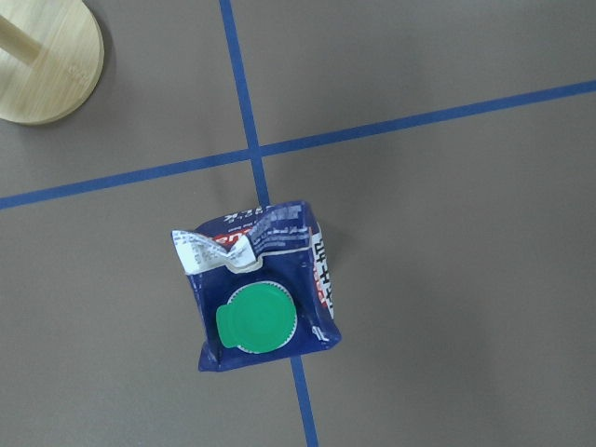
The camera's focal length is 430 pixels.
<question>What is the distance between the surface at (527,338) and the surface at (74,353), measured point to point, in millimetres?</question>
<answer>Roughly 411 millimetres in a straight line.</answer>
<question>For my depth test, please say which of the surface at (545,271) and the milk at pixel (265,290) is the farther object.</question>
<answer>Probably the surface at (545,271).</answer>
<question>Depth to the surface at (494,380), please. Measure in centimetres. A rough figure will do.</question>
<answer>Estimated at 39 centimetres.</answer>
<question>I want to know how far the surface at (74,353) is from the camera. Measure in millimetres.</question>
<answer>Depth: 390 millimetres.</answer>
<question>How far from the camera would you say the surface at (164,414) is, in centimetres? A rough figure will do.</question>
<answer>The depth is 39 centimetres.</answer>
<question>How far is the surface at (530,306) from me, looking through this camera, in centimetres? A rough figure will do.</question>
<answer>About 39 centimetres.</answer>
